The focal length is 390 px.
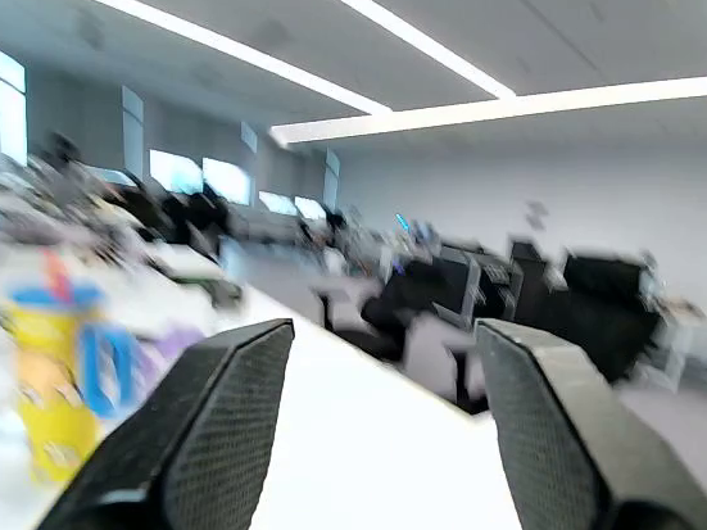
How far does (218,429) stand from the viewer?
0.206ft

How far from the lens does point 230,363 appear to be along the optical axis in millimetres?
69

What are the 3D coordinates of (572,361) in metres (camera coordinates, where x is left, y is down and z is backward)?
(-0.039, 0.017, -0.065)

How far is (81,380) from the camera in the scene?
408mm

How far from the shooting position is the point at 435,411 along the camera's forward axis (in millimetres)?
698

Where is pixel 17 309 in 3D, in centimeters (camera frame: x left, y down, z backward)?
(31.2, 4.3, -38.1)

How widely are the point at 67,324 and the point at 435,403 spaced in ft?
1.944

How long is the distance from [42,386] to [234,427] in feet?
1.465

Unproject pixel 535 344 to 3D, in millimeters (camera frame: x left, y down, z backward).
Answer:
(-35, 15, -71)

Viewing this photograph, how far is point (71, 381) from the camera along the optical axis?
1.328ft

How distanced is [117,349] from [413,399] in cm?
51.9

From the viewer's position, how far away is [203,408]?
6.0cm

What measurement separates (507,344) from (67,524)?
0.073 metres

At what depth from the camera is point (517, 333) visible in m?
0.079

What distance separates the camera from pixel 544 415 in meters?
0.060

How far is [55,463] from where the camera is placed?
1.349ft
